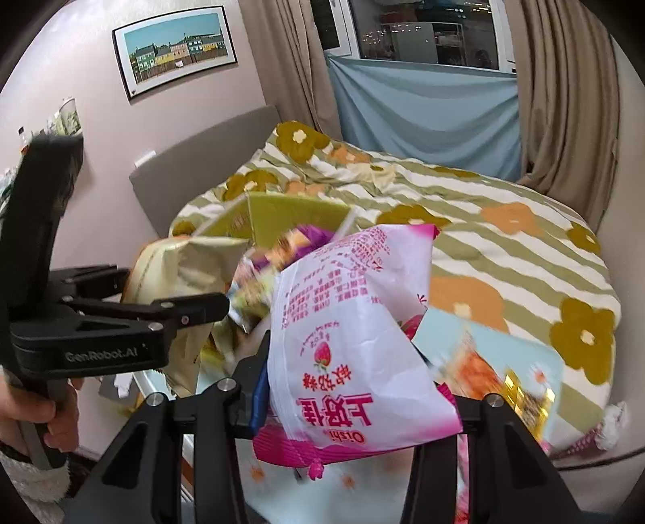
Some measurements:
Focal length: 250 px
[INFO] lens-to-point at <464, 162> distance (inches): 46.8
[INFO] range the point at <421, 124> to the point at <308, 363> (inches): 61.2
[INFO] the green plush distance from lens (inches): No green plush in this image
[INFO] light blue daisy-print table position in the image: <484, 347>
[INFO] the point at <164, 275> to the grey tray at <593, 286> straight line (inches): Not in frame
